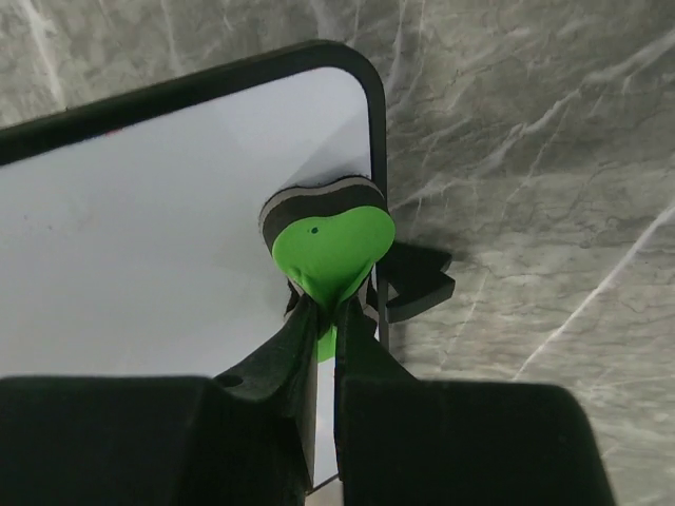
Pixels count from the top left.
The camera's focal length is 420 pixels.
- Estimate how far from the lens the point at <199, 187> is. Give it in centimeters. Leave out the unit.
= 10.7
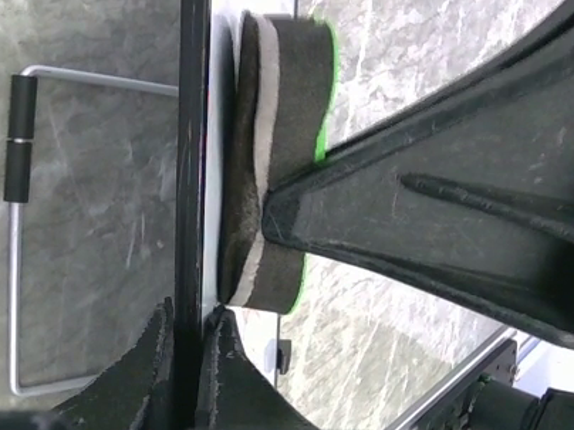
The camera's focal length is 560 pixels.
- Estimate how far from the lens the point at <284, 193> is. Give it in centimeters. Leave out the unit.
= 13.3
